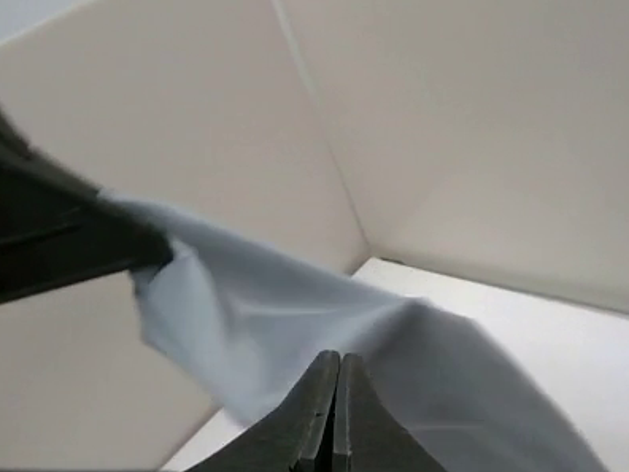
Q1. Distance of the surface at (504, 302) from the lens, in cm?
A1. 88.2 cm

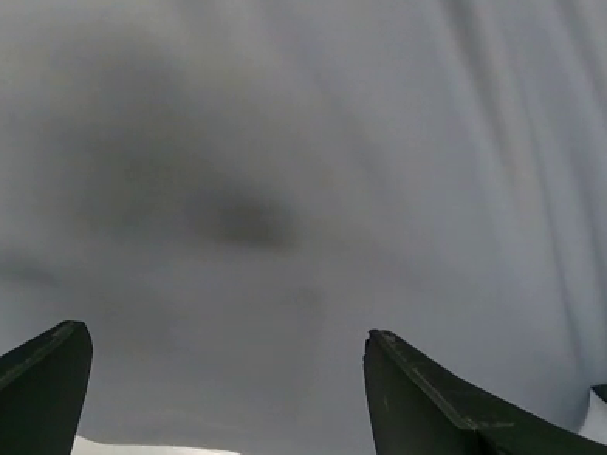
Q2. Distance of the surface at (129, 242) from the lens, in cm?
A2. 31.5 cm

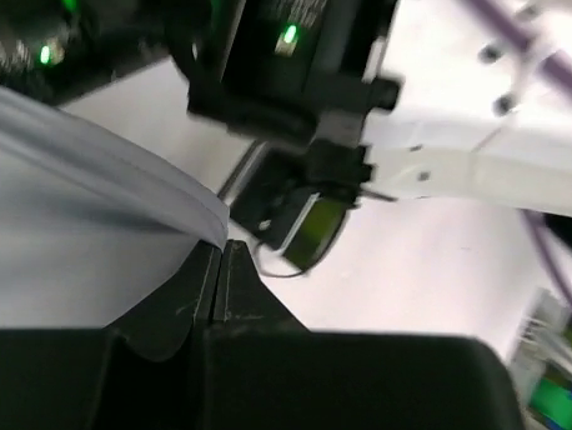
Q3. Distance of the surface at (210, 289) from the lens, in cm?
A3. 9.7 cm

